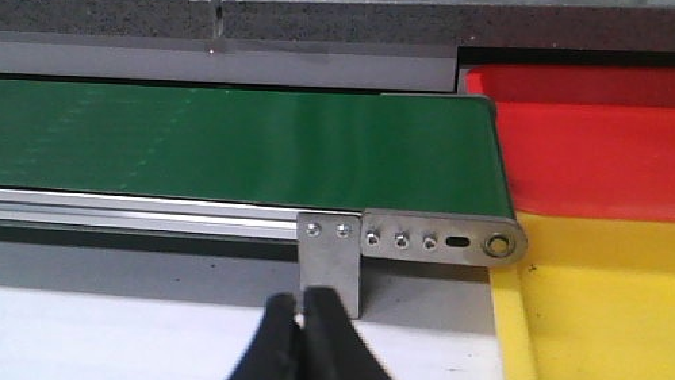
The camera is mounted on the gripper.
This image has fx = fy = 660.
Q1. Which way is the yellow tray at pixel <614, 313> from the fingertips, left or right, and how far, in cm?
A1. 16.8 cm to the right.

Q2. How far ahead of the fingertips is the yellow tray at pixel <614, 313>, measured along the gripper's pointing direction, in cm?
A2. 21.6 cm.

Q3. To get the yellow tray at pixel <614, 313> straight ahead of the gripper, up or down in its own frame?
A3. Down.

